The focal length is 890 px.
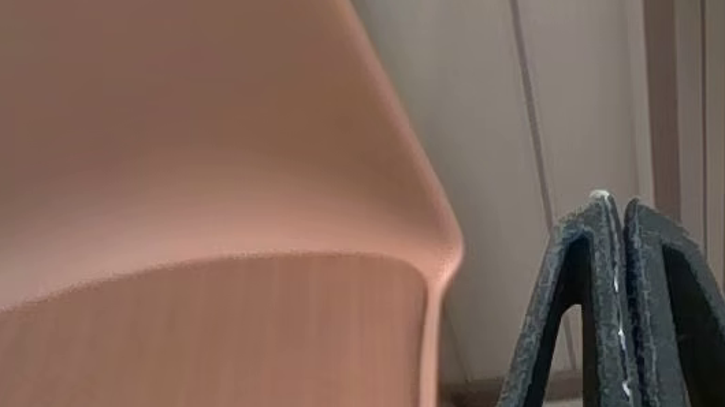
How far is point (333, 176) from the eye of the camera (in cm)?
61.0

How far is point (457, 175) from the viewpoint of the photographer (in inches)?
31.75

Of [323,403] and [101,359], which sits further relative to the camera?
[101,359]

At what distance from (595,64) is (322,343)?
1.071ft

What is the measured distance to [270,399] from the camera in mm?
534

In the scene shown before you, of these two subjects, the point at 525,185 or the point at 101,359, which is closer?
the point at 101,359

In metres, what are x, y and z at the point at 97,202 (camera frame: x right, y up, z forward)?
(-0.174, 0.000, 0.652)

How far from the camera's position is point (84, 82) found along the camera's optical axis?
59.3 centimetres

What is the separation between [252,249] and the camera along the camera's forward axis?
2.073 feet

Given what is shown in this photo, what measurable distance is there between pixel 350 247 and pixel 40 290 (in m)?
0.221

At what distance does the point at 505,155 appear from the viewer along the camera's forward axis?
0.785 metres

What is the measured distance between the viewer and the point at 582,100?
73.2 cm

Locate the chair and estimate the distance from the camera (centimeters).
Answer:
[6,168], 63.6 centimeters

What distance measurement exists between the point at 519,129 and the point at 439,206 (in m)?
0.206

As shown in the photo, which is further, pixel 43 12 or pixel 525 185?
pixel 525 185

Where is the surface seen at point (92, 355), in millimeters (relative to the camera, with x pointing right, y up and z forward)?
(-167, -98, 605)

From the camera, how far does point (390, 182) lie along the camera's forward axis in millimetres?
596

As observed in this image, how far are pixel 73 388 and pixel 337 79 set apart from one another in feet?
0.828
